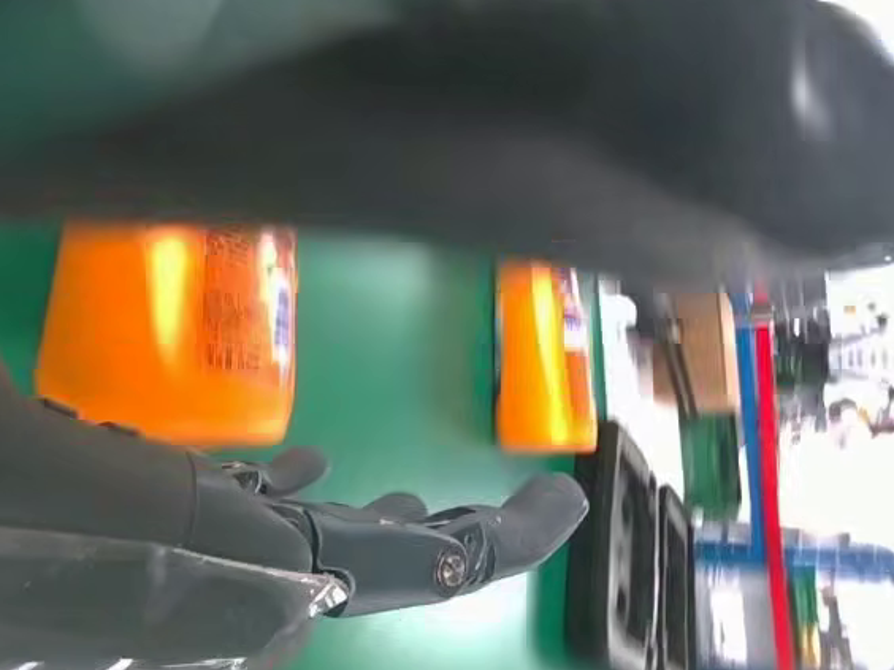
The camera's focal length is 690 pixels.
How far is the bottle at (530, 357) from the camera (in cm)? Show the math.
True size ≈ 7.9 cm
Opposite edges: (498, 357), (588, 357)
Size in the image = 588 − 498 = 90 px
Distance = focal length × true size ÷ size in the image = 690 × 7.9 ÷ 90 = 60.6 cm
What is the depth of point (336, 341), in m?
0.405
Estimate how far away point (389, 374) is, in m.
0.453
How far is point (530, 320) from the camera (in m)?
0.556
